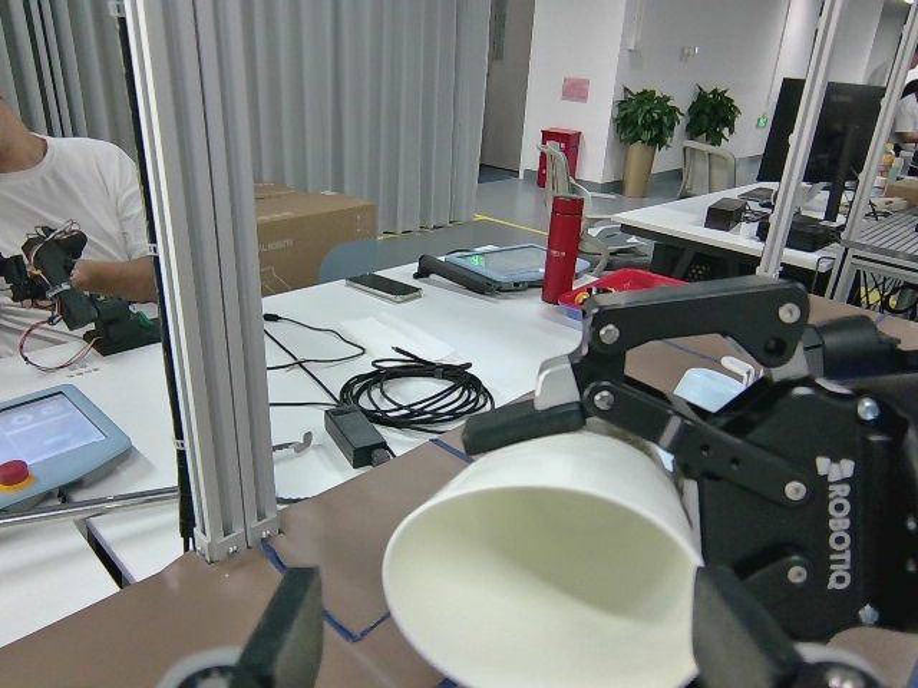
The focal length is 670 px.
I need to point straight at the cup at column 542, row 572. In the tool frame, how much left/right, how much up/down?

Go 1.4 centimetres to the right and 2.5 centimetres down.

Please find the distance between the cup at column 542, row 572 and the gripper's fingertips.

Close to 6.7 centimetres.

